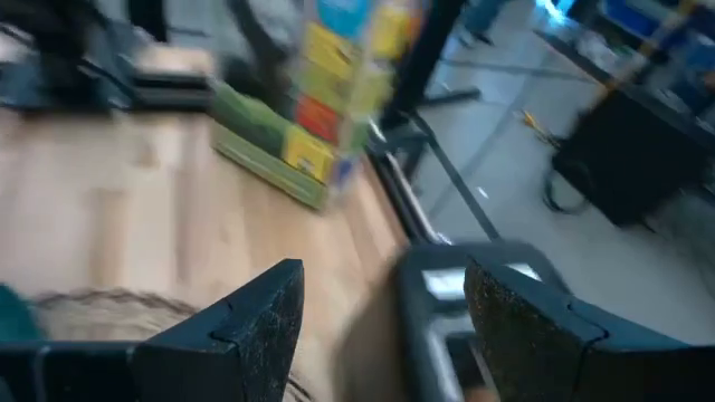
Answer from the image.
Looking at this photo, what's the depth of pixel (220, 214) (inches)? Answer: About 15.2 inches
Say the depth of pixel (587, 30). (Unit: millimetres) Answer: About 3819 millimetres
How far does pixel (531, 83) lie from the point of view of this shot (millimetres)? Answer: About 3130 millimetres
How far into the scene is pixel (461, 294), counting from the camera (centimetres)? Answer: About 20.1 centimetres
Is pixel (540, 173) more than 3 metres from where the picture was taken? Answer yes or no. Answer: No
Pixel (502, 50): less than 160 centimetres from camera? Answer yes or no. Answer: No
